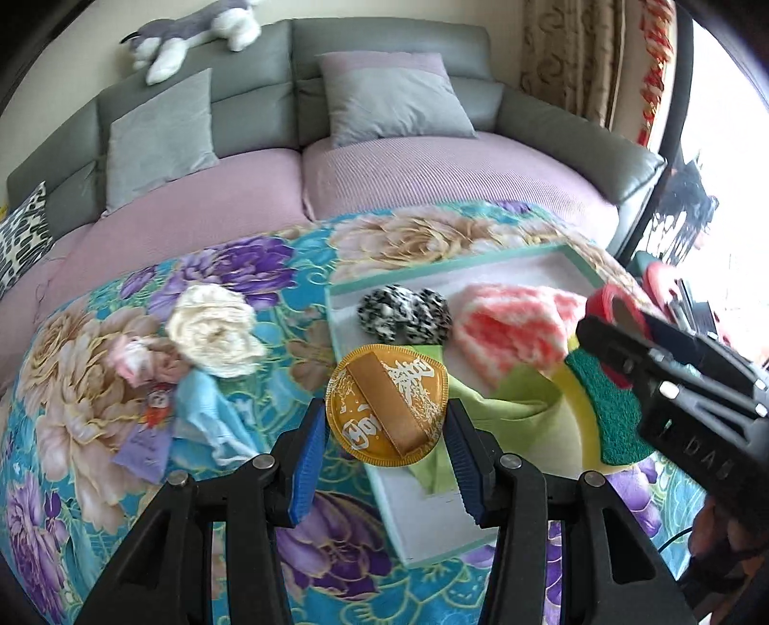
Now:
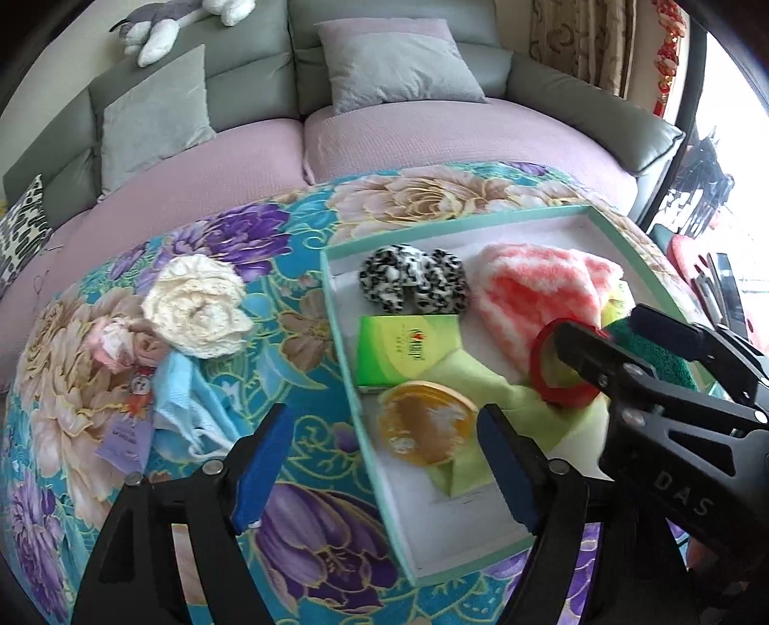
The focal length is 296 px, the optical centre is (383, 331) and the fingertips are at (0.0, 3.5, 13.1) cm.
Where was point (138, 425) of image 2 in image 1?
[157, 434]
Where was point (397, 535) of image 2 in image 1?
[392, 528]
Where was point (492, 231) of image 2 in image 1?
[474, 271]
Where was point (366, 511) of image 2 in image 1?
[364, 509]
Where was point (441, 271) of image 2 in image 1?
[427, 308]
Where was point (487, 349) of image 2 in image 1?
[465, 372]
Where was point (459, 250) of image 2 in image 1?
[444, 287]
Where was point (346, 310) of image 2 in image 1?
[346, 340]
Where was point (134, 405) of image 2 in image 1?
[153, 416]
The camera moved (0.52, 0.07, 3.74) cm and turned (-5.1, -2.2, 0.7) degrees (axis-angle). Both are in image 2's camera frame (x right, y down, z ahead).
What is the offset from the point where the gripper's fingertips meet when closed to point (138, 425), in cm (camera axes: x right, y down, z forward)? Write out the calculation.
In image 1: (157, 434)
Lens distortion: too large to triangulate
Depth ≈ 15.4 cm
Right of the camera ≈ -18.1 cm
Down from the camera ≈ 6.9 cm
From the fingertips = (right, down, depth) - fingertips = (-18.1, 6.9, 15.4) - (0.0, 3.5, 13.1) = (-18.1, 3.4, 2.3) cm
Would the fingertips close on that exact spot? no
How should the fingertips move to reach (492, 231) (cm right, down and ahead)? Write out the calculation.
In image 1: (474, 271)
Lens distortion: too large to triangulate
Depth ≈ 24.5 cm
Right of the camera ≈ 9.9 cm
Down from the camera ≈ -9.0 cm
From the fingertips = (right, down, depth) - fingertips = (9.9, -9.0, 24.5) - (0.0, 3.5, 13.1) = (9.9, -12.5, 11.4) cm
Would the fingertips close on that exact spot? no
